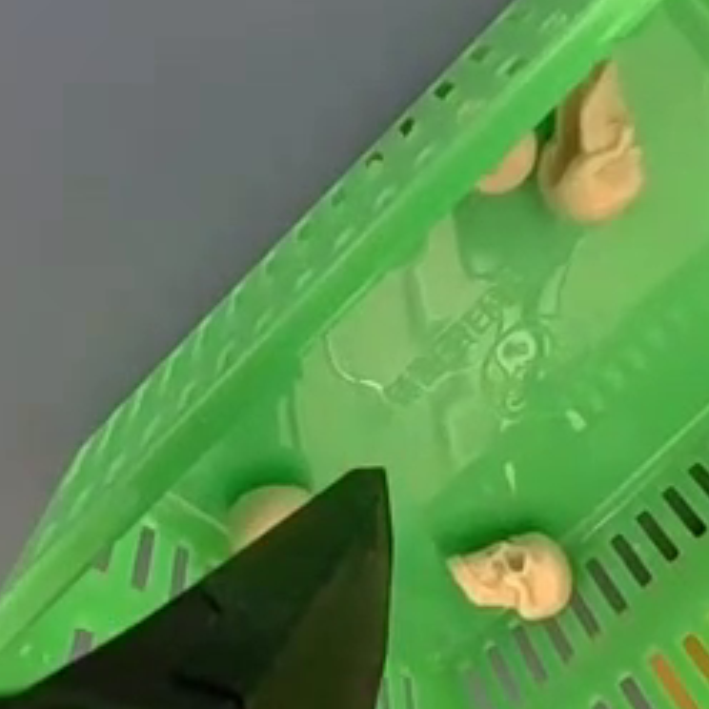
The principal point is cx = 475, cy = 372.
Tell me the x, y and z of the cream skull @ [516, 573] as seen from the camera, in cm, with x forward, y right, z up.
[17.4, 0.9, -3.8]
